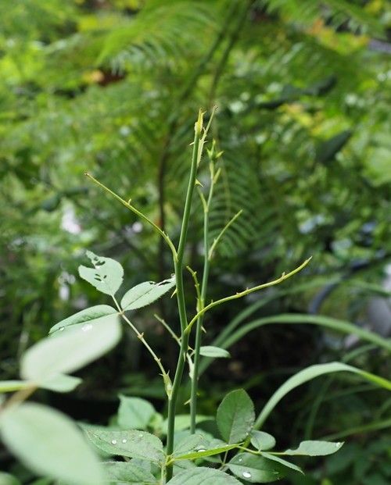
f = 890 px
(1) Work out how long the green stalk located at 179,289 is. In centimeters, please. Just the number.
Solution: 24.5
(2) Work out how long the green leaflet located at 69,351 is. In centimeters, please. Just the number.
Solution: 5.1
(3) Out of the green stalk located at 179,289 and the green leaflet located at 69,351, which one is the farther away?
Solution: green stalk
